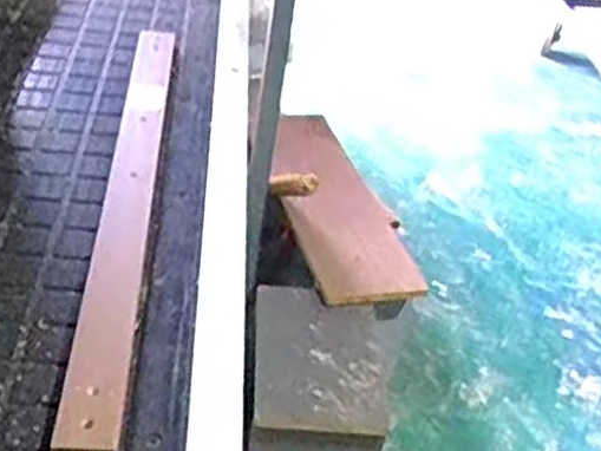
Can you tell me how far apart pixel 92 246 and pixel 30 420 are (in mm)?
249

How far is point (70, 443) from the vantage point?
0.706m

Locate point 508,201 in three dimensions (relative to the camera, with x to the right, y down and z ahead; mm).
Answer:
(665, -77, 2890)

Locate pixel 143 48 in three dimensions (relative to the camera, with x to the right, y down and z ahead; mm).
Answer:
(-233, -262, 1332)

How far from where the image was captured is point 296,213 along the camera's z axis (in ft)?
6.422

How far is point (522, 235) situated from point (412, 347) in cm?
71.3

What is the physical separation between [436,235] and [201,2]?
124.9 centimetres

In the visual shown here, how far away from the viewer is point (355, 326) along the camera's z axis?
174.6 cm

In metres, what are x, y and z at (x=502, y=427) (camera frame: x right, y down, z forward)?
(0.444, 0.445, 1.980)

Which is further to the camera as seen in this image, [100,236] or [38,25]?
[38,25]

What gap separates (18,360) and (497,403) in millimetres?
1456

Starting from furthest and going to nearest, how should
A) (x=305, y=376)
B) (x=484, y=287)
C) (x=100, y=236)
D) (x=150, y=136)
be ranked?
(x=484, y=287) > (x=305, y=376) > (x=150, y=136) > (x=100, y=236)

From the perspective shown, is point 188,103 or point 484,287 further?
point 484,287

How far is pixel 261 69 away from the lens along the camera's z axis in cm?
202.7

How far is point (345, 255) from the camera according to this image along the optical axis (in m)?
1.926

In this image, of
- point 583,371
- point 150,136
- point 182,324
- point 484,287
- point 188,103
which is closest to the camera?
point 182,324

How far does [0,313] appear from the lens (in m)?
0.843

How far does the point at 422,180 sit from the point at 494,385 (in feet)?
3.254

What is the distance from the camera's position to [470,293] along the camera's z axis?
2.406 meters

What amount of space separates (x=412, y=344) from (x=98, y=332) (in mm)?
1446

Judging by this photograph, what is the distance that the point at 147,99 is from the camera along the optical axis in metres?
1.189

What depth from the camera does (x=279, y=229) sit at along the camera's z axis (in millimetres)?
1905

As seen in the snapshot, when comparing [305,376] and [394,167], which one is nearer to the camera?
[305,376]
